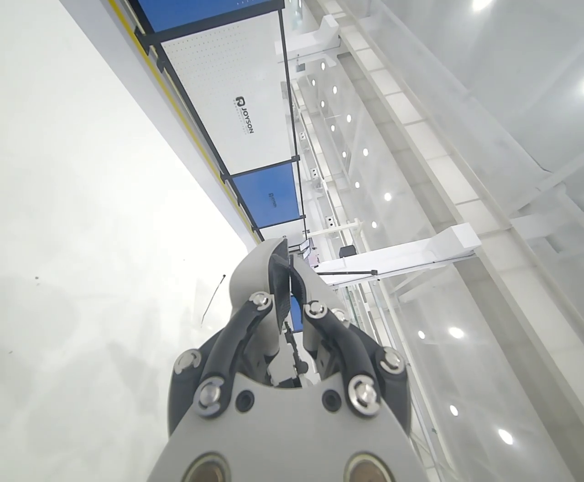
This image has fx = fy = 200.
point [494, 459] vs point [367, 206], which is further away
point [367, 206]
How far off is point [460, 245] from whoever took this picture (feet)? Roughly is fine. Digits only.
8
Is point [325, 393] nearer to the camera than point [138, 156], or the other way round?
point [325, 393]
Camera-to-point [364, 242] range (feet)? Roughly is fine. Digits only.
16
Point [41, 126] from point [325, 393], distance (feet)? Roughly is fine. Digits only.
1
